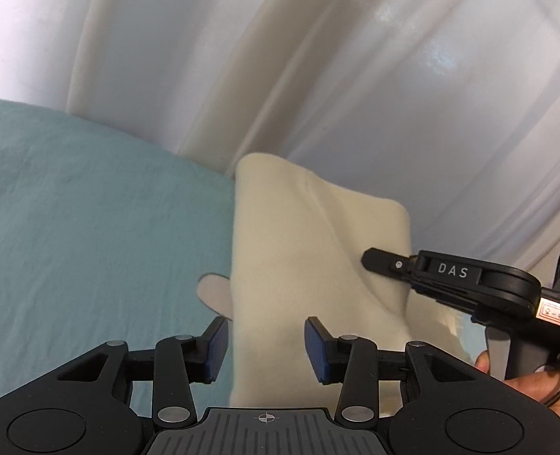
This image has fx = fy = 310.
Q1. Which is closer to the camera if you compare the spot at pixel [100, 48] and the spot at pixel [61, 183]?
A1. the spot at pixel [61, 183]

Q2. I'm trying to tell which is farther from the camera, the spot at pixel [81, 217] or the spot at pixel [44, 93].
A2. the spot at pixel [44, 93]

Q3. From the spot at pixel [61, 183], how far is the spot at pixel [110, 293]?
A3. 12.9 centimeters

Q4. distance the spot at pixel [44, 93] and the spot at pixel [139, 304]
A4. 33.4 centimeters

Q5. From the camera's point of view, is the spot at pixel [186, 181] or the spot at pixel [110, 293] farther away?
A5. the spot at pixel [186, 181]

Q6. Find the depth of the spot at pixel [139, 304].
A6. 20.0 centimeters

